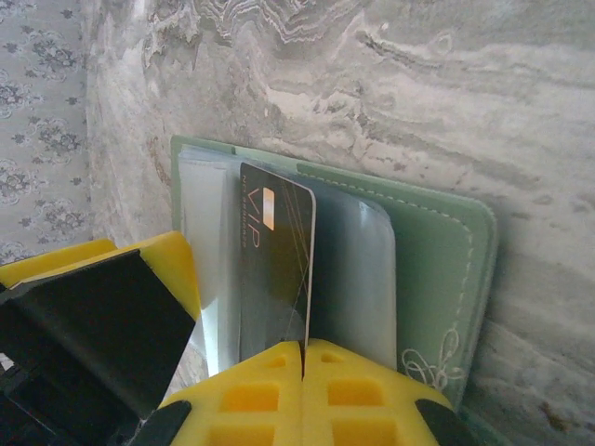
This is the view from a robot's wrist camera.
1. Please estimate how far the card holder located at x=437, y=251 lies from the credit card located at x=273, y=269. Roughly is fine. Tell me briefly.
Approximately 5cm.
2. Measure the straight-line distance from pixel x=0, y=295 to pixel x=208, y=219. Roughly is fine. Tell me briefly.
Best guess: 7cm.
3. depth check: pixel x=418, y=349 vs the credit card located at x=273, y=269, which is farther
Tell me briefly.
The credit card located at x=273, y=269 is further away.
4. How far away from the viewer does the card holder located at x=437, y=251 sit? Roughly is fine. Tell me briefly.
About 7cm from the camera.
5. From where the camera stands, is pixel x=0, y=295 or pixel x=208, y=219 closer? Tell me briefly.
The nearer one is pixel x=0, y=295.
